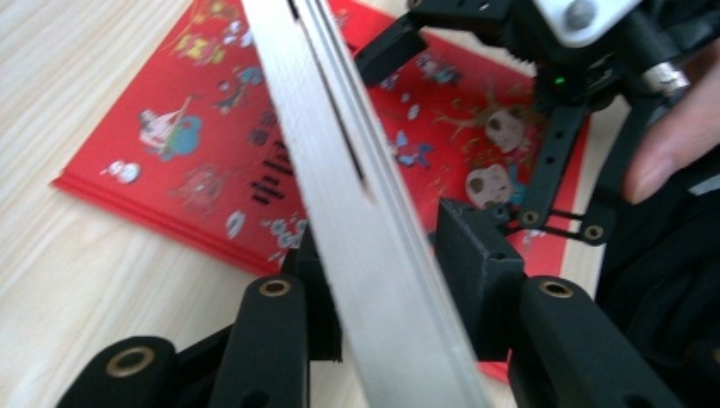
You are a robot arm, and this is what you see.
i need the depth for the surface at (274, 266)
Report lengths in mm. roughly 173 mm
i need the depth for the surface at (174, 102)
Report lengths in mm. roughly 190 mm
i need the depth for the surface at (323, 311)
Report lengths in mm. roughly 77 mm
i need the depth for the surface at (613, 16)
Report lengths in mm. roughly 104 mm
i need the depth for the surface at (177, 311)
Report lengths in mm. roughly 170 mm
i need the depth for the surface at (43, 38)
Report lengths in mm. roughly 204 mm
